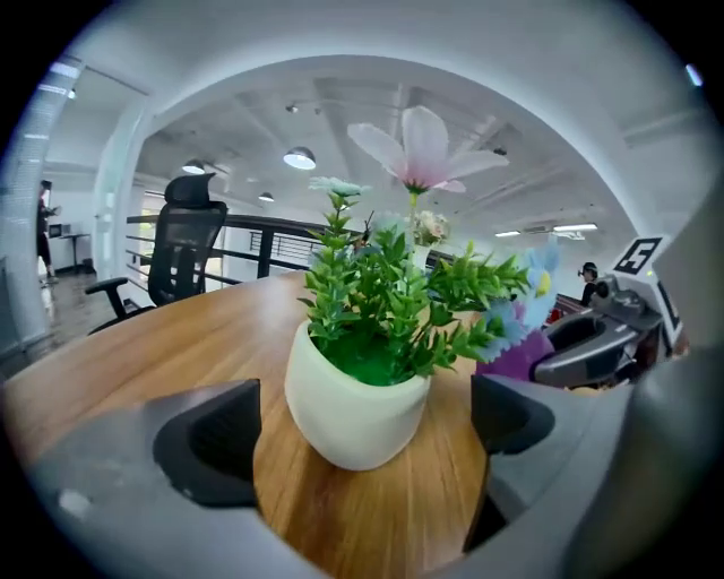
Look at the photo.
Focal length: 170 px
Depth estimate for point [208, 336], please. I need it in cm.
18.5cm.
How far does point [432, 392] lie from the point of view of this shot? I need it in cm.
19.4cm.
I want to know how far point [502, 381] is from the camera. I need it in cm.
8.4cm.
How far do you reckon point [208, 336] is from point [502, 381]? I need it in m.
0.324m.
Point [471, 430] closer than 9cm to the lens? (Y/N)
N.
